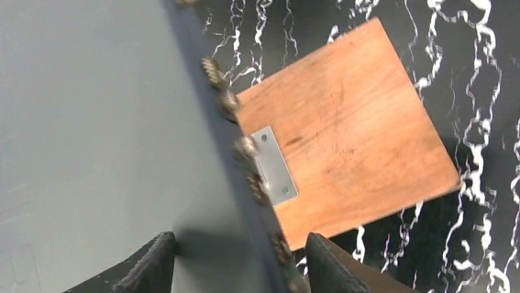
The separation between the fingertips and the metal bracket at (271, 162) measures 320 mm.
